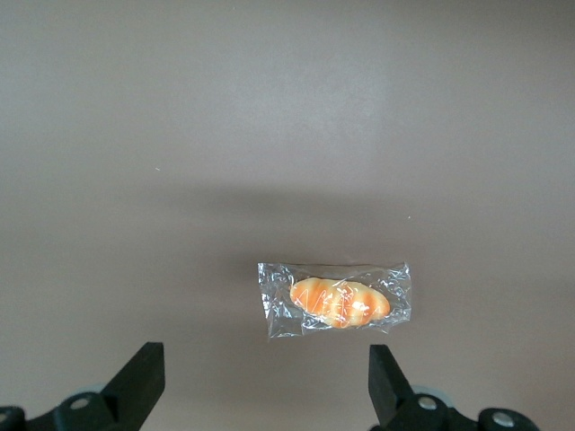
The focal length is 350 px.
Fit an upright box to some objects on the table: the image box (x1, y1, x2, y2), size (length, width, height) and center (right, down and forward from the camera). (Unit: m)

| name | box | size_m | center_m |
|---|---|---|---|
| plastic wrapped bread | [258, 263, 411, 338] | [0.202, 0.102, 0.036] | [0.065, 0.114, 0.458] |

